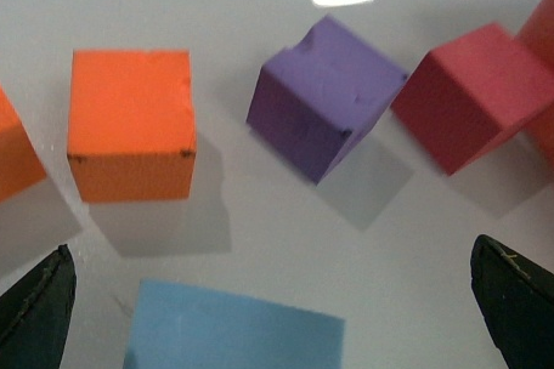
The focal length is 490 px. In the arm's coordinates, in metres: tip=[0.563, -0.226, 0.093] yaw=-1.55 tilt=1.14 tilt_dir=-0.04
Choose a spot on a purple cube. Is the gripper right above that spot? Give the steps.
Purple cube: pixel (322, 92)
Where the gripper would land: (226, 298)
Error right in the image ≈ 0.059 m
Error up in the image ≈ 0.122 m
Image right, in the arm's axes = (cos(yaw), sin(yaw)) = (cos(-1.55), sin(-1.55)) = (0.021, -1.000)
Image up, in the arm's axes = (-sin(yaw), cos(yaw)) = (1.000, 0.021)
Move = error right × image right + error up × image up = 0.059 × (0.021, -1.000) + 0.122 × (1.000, 0.021) = (0.123, -0.056) m
Target = tip + move = (0.563, -0.226) + (0.123, -0.056) = (0.686, -0.282) m
Length of the move = √(0.123² + (-0.056)²) = 0.135 m
Lined up (within 0.02 m)? 0.135 ≥ 0.02, so no
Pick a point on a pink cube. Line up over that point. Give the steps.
Pink cube: pixel (479, 86)
Where the gripper would land: (226, 298)
Error right in the image ≈ 0.148 m
Error up in the image ≈ 0.134 m
Image right, in the arm's axes = (cos(yaw), sin(yaw)) = (cos(-1.55), sin(-1.55)) = (0.021, -1.000)
Image up, in the arm's axes = (-sin(yaw), cos(yaw)) = (1.000, 0.021)
Move = error right × image right + error up × image up = 0.148 × (0.021, -1.000) + 0.134 × (1.000, 0.021) = (0.137, -0.145) m
Target = tip + move = (0.563, -0.226) + (0.137, -0.145) = (0.700, -0.371) m
Length of the move = √(0.137² + (-0.145)²) = 0.199 m
Lined up already (within 0.02 m)? 0.199 ≥ 0.02, so no
